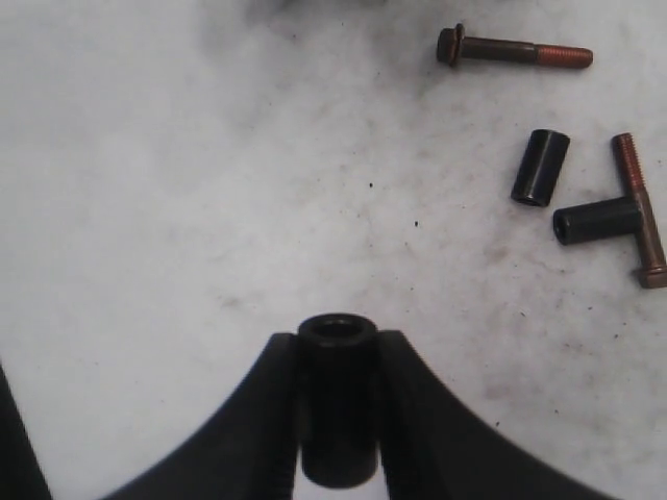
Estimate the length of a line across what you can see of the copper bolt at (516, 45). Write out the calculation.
True size ≈ 6.5 cm
Opposite edges: (438, 44), (572, 47)
Size in the image = sqrt((572 - 438)^2 + (47 - 44)^2) = 134 px
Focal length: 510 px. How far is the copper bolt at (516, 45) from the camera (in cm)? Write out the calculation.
Distance from the camera = focal length * true size / size in the image = 510 * 6.5 / 134 = 24.7 cm
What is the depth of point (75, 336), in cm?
25.9
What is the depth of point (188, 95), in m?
0.262
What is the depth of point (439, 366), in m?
0.251
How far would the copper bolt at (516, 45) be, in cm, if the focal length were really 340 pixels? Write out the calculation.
Distance from the camera = focal length * true size / size in the image = 340 * 6.5 / 134 = 16.5 cm
